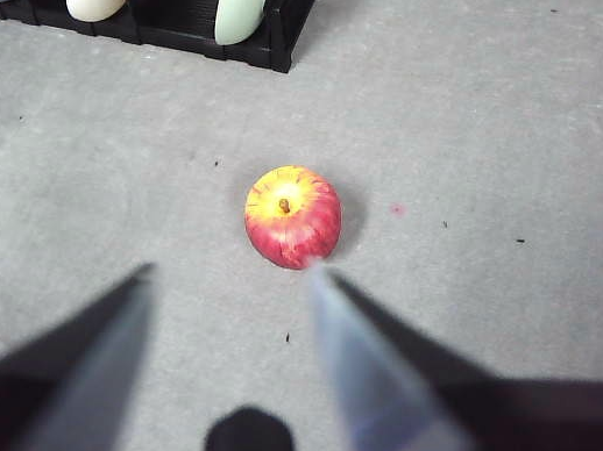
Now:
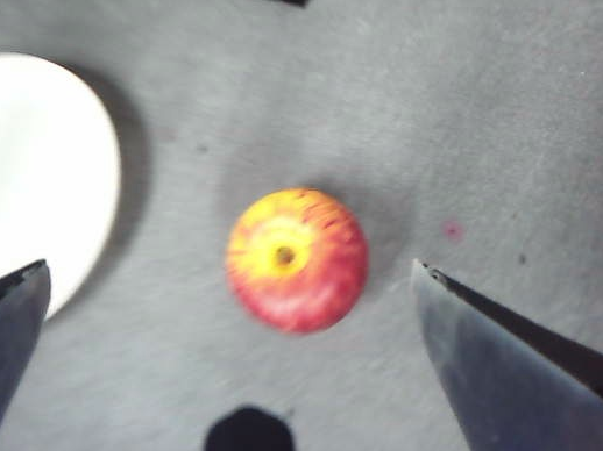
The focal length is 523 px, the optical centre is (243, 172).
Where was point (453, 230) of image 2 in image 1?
[397, 209]
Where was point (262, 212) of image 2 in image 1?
[268, 178]
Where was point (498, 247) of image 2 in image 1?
[429, 217]
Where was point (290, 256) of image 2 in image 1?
[288, 204]
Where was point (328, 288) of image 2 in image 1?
[315, 221]
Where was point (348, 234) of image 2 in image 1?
[327, 188]
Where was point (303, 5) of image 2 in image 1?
[286, 71]
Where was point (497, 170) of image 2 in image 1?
[424, 170]
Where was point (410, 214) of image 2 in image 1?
[367, 200]
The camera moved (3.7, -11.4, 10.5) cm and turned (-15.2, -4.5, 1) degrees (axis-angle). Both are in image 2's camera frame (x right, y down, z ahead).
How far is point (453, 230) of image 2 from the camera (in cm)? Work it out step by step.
Same point in image 1: (397, 209)
Lens distortion: small
With the camera's turn undone = (397, 209) rotated by (15.2, 4.5, -1) degrees = (446, 65)
Disparity in y = 65 - 230 = -165 px
Pixels from centre = 65 - 172 = -107 px
Depth = (focal length * move down - pixels from centre * move ahead) / disparity = (523 * (-11.4) - (-107) * 10.5) / (-165) = (-5962.2 - (-1123.5)) / (-165) = -4838.7 / (-165) = 29.3 cm
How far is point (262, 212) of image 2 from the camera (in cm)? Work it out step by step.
Same point in image 1: (268, 178)
Lens distortion: small
With the camera's turn undone = (268, 178) rotated by (15.2, 4.5, -1) degrees = (310, 35)
Disparity in y = 35 - 212 = -177 px
Pixels from centre = 35 - 172 = -137 px
Depth = (focal length * move down - pixels from centre * move ahead) / disparity = (523 * (-11.4) - (-137) * 10.5) / (-177) = (-5962.2 - (-1438.5)) / (-177) = -4523.7 / (-177) = 25.6 cm
